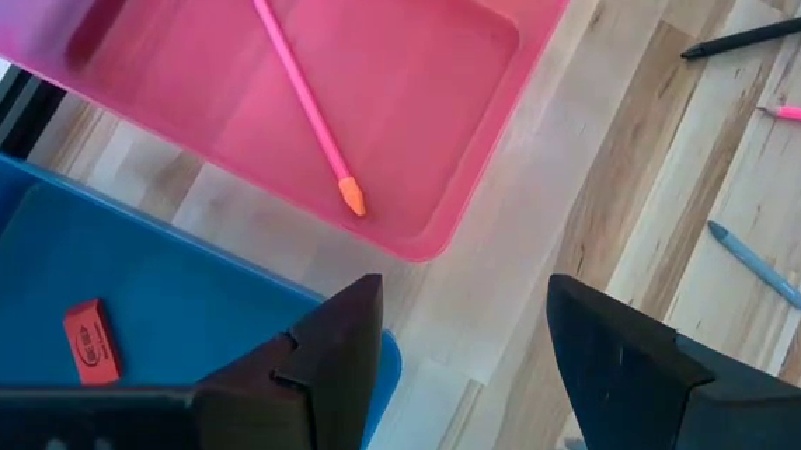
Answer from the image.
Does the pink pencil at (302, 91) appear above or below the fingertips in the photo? Above
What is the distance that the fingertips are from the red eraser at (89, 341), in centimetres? 26.7
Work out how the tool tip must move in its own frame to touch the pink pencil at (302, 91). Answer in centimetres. left: 9.4 / up: 3.3 / forward: 20.2
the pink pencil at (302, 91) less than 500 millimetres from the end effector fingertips Yes
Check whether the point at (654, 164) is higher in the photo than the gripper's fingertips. Yes
